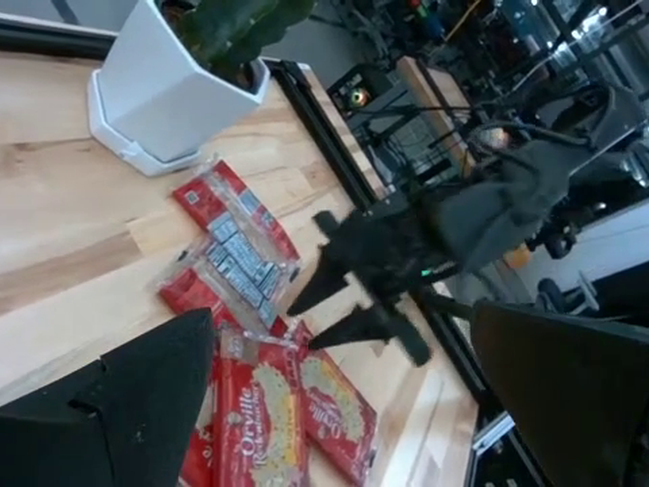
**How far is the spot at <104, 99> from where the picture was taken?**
40.9 centimeters

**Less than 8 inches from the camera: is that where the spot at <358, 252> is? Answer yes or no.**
no

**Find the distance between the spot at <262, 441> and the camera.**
38.3 centimeters

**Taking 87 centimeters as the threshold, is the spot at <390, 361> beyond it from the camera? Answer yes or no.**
no

